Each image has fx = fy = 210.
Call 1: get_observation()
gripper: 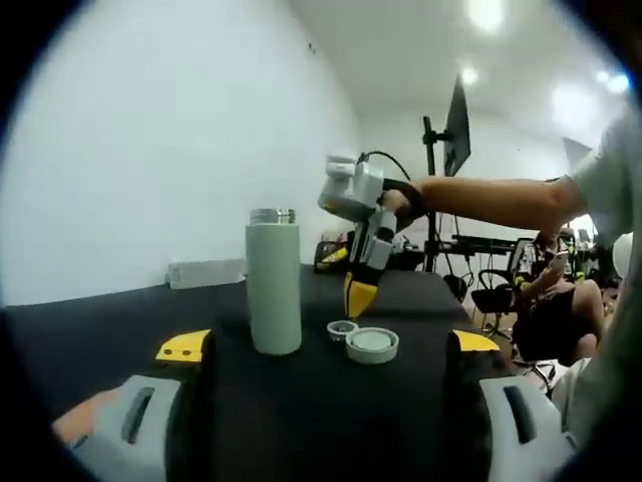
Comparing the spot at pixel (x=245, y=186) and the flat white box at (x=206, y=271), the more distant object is the spot at pixel (x=245, y=186).
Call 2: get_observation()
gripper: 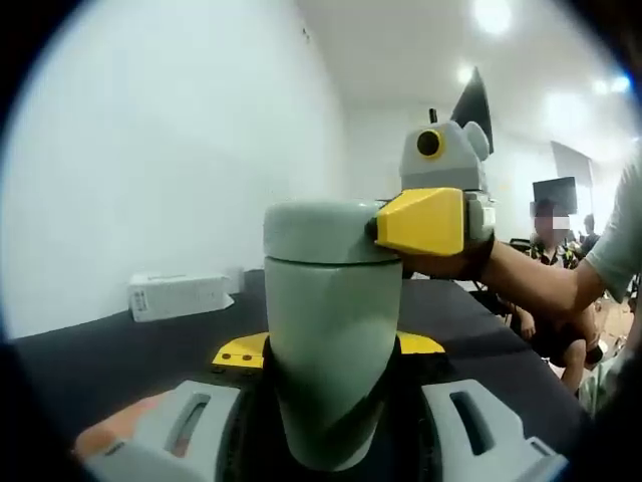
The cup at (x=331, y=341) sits 0.07m from the camera.
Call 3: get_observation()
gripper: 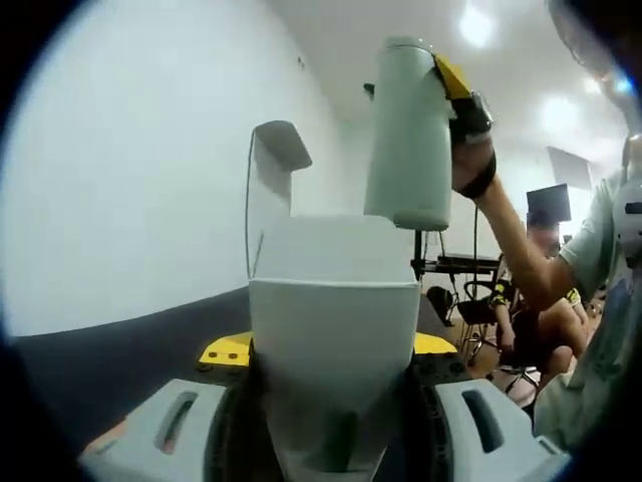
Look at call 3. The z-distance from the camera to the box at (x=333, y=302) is 0.08m.
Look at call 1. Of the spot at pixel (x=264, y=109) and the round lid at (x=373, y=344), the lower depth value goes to the round lid at (x=373, y=344).
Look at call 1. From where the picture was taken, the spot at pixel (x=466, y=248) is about 0.65m away.
